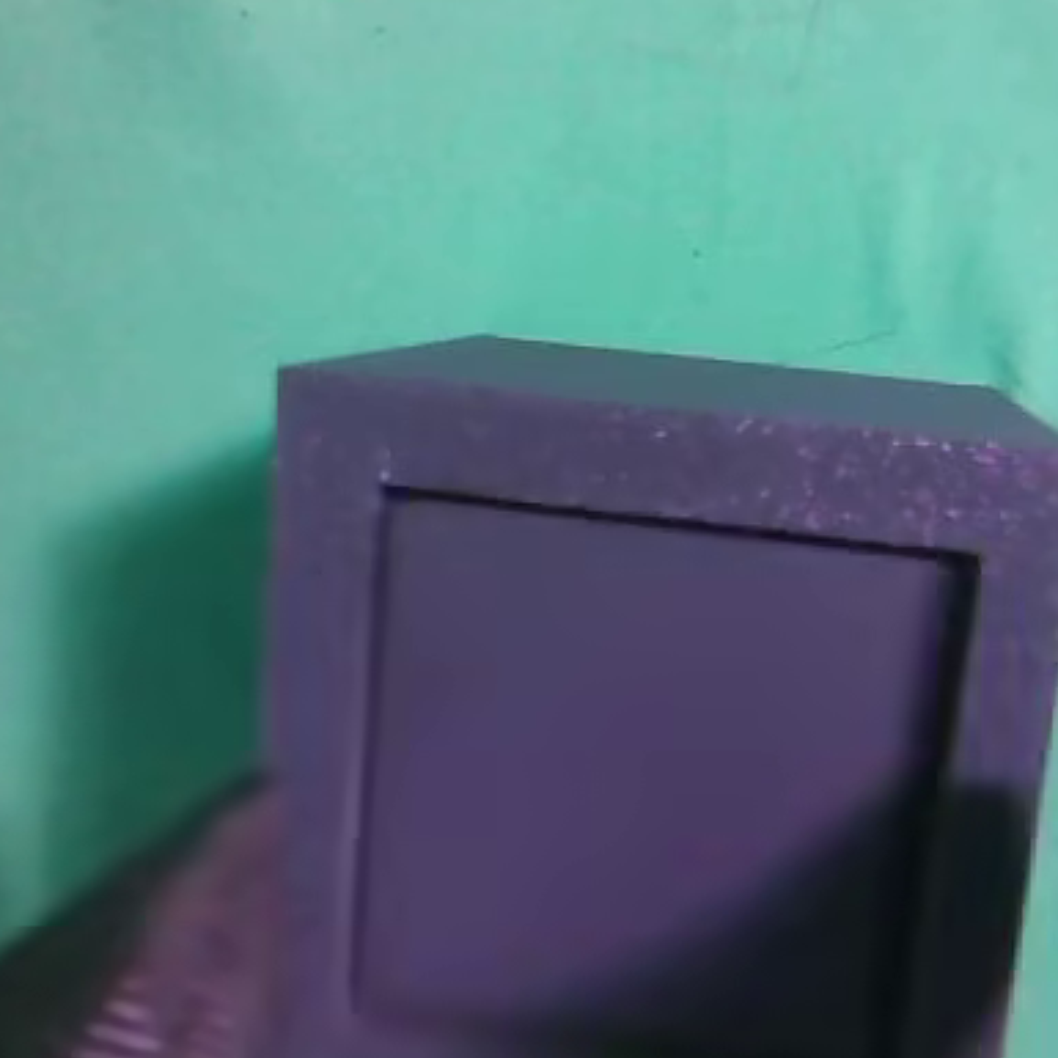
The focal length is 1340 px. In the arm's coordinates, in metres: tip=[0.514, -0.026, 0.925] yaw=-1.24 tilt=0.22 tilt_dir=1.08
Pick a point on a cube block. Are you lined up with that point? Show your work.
Cube block: at (649, 762)
Going straight down, the gripper lands at: (693, 667)
Gap right in the image ≈ -0.004 m
Gap up in the image ≈ -0.011 m
Image right, in the arm's axes = (cos(yaw), sin(yaw)) = (cos(-1.24), sin(-1.24)) = (0.325, -0.946)
Image up, in the arm's axes = (-sin(yaw), cos(yaw)) = (0.946, 0.325)
Move = gap right × image right + gap up × image up = -0.004 × (0.325, -0.946) + (-0.011) × (0.946, 0.325) = (-0.012, 0.000) m
Target = tip + move = (0.514, -0.026) + (-0.012, 0.000) = (0.502, -0.026) m
Distance to move = √((-0.012)² + 0.000²) = 0.012 m
Lined up (within 0.02 m)? 0.012 < 0.02, so yes
